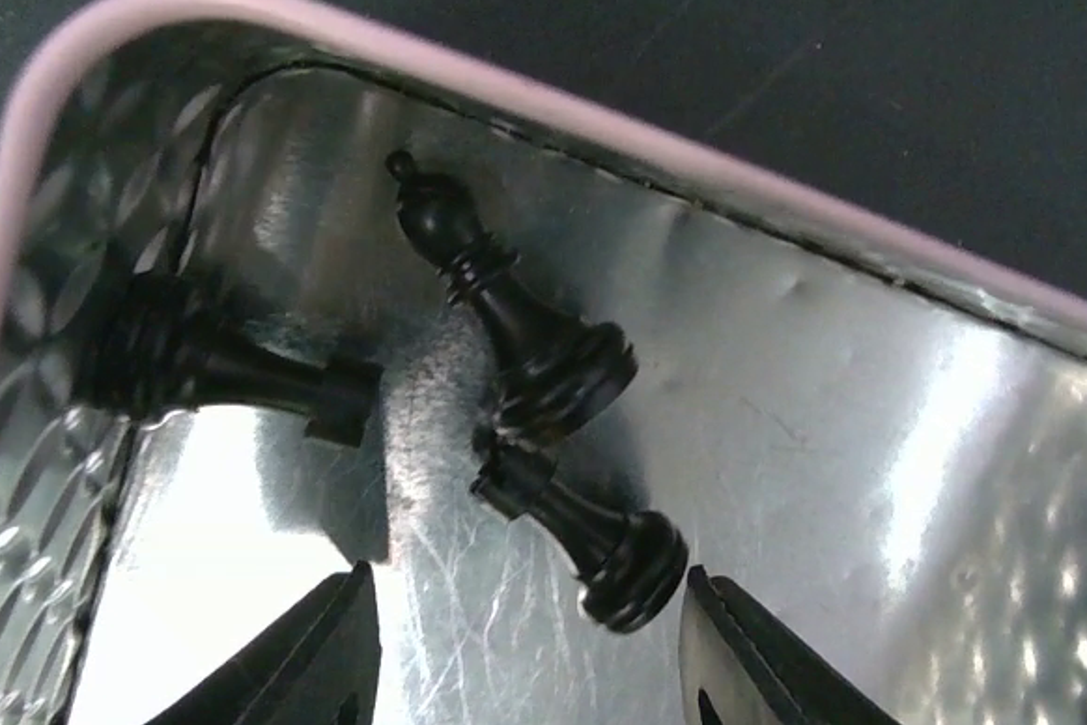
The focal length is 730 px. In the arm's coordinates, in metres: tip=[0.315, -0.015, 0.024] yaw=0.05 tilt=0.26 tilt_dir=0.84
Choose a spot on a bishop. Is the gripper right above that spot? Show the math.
Bishop: at (505, 309)
Spot straight below the gripper: (515, 555)
Gap right in the image ≈ -0.003 m
Gap up in the image ≈ 0.040 m
Image right, in the arm's axes = (cos(yaw), sin(yaw)) = (cos(0.05), sin(0.05)) = (0.999, 0.050)
Image up, in the arm's axes = (-sin(yaw), cos(yaw)) = (-0.050, 0.999)
Move = gap right × image right + gap up × image up = -0.003 × (0.999, 0.050) + 0.040 × (-0.050, 0.999) = (-0.005, 0.040) m
Target = tip + move = (0.315, -0.015) + (-0.005, 0.040) = (0.310, 0.025) m
Distance to move = √((-0.005)² + 0.040²) = 0.040 m
Lined up (within 0.02 m)? 0.040 ≥ 0.02, so no
